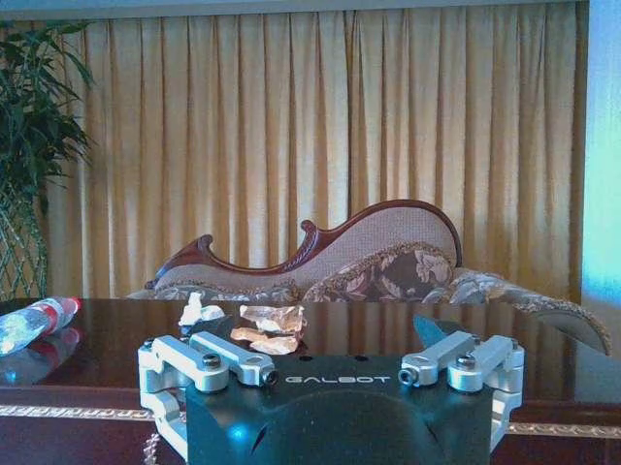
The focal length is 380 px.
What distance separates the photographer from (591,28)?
203.9 cm

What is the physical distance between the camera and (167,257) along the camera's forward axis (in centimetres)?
264.0

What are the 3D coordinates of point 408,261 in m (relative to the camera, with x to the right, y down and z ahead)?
(0.471, 0.121, 1.747)

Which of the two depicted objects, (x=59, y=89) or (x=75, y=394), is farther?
(x=59, y=89)

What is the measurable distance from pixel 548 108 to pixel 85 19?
10.297ft

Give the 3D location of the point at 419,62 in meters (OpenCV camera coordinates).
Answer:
(0.753, -1.150, 2.515)

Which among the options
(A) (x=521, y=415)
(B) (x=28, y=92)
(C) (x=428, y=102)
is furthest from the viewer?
(C) (x=428, y=102)

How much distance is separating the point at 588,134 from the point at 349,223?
54.72 inches

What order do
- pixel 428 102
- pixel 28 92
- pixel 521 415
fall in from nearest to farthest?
pixel 521 415, pixel 28 92, pixel 428 102

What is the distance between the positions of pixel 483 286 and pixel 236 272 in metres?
1.22

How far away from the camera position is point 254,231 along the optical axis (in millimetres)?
2602

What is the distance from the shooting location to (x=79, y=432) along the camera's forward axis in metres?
0.47

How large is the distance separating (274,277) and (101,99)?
1.82 meters

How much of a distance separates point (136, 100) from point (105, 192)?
2.219ft

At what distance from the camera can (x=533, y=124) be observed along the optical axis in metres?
2.49

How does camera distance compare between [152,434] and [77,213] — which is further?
[77,213]

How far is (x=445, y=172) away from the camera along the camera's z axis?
2540 millimetres

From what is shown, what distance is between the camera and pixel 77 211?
2.66m

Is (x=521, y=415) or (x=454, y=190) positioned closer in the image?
(x=521, y=415)

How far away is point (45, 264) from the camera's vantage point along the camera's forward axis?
7.003 feet

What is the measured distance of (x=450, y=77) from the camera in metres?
2.50

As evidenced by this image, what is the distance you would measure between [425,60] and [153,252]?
7.439 feet

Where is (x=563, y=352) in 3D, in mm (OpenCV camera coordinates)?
(386, 177, 565)
